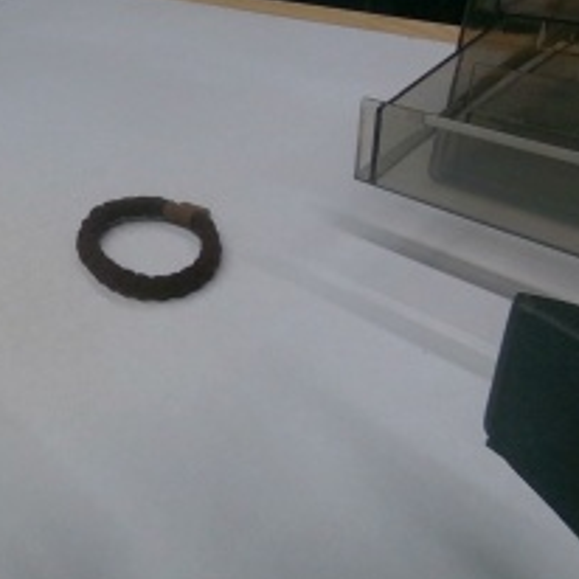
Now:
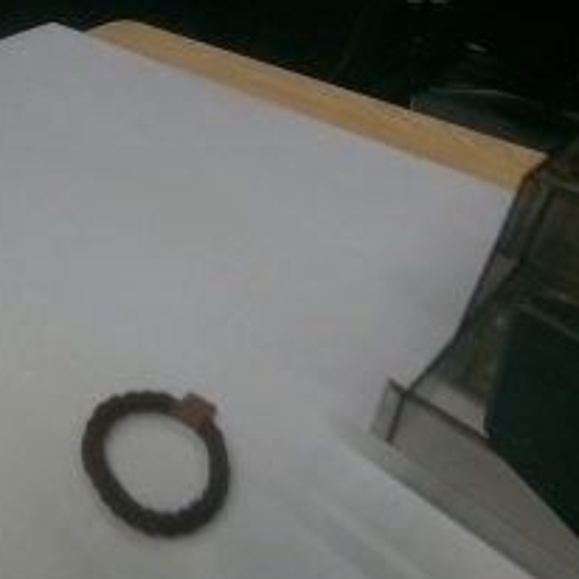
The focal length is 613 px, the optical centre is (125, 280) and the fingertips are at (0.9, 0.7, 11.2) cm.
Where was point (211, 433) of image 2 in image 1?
[203, 225]
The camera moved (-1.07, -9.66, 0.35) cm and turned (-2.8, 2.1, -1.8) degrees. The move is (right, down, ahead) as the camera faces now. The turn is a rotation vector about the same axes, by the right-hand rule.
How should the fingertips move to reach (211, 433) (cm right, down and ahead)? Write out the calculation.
Same point in image 1: (203, 225)
Lens distortion: small
Without the rotation = (203, 225) rotated by (2.8, -2.1, 1.8) degrees = (183, 197)
Disparity in y = 197 - 433 = -236 px
Pixels from centre = 197 - 280 = -83 px
Depth = (focal length * move down - pixels from centre * move ahead) / disparity = (613 * (-9.66) - (-83) * 0.35) / (-236) = (-5921.58 - (-29.05)) / (-236) = -5892.53 / (-236) = 25.0 cm
Right of the camera = (x - centre x) * depth / focal length = (211 - 125) * 25.0 / 613 = 3.5 cm
Down from the camera = (y - centre y) * depth / focal length = (433 - 280) * 25.0 / 613 = 6.2 cm
Offset = (right, down, depth) - fingertips = (3.5, 6.2, 25.0) - (0.9, 0.7, 11.2) = (2.6, 5.5, 13.8) cm
Would the fingertips close on that exact spot? no
